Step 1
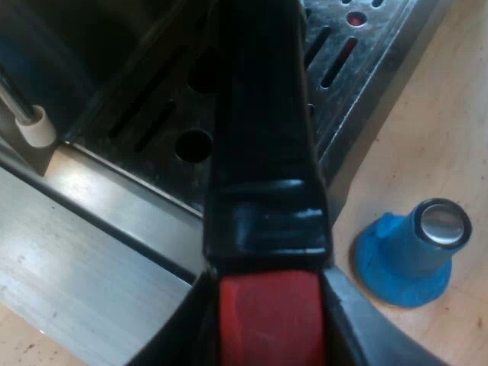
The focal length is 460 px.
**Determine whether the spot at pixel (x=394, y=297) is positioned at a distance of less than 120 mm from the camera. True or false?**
False

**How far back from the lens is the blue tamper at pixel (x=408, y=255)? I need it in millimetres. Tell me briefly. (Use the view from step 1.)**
Somewhere near 214 mm.

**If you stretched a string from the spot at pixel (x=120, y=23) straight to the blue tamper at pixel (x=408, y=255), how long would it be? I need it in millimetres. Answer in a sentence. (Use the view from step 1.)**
It's about 181 mm.

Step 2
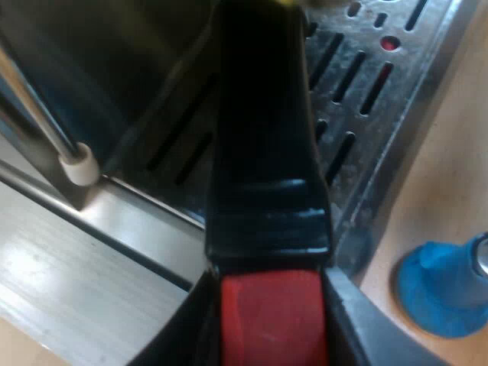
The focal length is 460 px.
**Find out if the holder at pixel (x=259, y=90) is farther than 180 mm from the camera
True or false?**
False

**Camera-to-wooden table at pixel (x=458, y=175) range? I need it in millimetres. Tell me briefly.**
About 288 mm from the camera.

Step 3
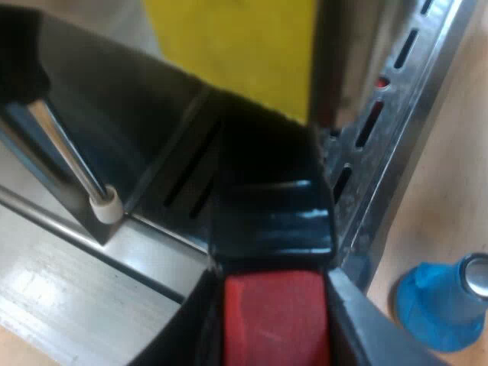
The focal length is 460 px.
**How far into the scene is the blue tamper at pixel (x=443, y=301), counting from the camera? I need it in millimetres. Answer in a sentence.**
Its depth is about 238 mm.

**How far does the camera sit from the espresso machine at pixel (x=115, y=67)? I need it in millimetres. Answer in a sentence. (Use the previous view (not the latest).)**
It's 205 mm away.

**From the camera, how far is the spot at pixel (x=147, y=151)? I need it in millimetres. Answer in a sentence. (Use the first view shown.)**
That's 235 mm.

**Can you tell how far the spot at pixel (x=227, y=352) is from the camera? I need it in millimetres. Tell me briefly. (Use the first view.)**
87 mm from the camera.

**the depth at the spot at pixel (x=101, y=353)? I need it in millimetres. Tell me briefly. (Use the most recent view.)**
Roughly 228 mm.

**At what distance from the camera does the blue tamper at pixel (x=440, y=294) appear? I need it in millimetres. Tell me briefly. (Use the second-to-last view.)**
Roughly 231 mm.

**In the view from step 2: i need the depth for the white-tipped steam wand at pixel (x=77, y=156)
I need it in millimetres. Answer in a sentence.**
The depth is 191 mm.

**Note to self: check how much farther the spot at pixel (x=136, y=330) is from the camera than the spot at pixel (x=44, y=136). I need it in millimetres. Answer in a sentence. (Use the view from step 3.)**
The spot at pixel (x=136, y=330) is 61 mm farther back.

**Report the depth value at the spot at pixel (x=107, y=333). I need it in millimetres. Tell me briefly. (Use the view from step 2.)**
Depth: 207 mm.

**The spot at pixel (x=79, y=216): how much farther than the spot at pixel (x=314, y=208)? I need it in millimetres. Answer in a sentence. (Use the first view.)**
My estimate is 137 mm.

